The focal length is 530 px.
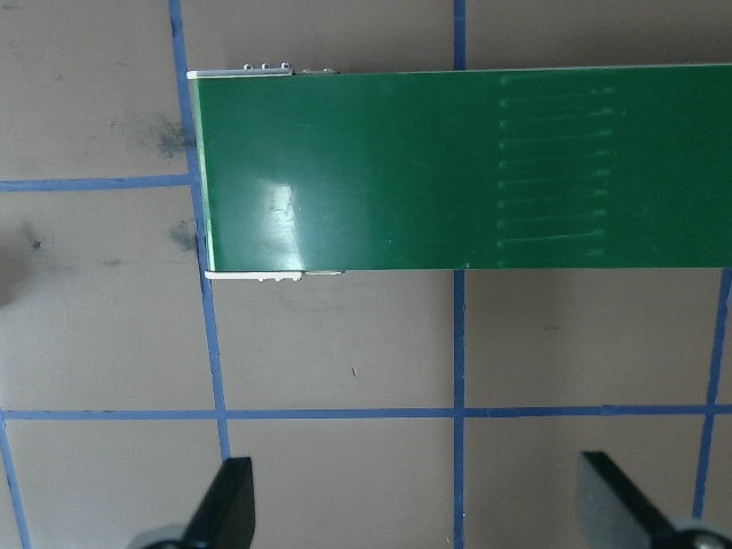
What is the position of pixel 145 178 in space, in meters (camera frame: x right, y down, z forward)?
(-0.209, -0.085, 0.488)

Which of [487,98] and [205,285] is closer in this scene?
[487,98]

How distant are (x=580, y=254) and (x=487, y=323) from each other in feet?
0.401

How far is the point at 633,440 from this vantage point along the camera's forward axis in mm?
521

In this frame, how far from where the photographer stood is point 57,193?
49.6cm

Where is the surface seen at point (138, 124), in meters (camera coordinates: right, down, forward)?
(-0.211, -0.133, 0.478)

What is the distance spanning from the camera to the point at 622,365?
1.652 feet

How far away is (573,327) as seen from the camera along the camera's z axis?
19.61 inches

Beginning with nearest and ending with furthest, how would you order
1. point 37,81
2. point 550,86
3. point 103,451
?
point 550,86, point 37,81, point 103,451

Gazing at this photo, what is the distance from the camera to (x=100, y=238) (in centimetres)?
50.4

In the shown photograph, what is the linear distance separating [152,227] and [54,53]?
0.173m

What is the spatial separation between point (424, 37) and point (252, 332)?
0.312 m

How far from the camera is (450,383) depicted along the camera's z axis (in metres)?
0.518

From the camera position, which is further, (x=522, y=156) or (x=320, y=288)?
(x=320, y=288)

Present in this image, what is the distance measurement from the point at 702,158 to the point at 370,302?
0.295 meters

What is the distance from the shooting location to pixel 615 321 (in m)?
0.494

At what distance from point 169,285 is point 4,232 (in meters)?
0.168

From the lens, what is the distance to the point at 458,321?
503 millimetres

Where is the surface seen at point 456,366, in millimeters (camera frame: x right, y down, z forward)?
(82, 92, 513)

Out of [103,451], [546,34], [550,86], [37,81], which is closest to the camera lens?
[550,86]

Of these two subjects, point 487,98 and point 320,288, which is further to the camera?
point 320,288

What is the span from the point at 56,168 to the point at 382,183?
0.314 metres

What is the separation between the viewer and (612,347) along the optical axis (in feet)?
1.641
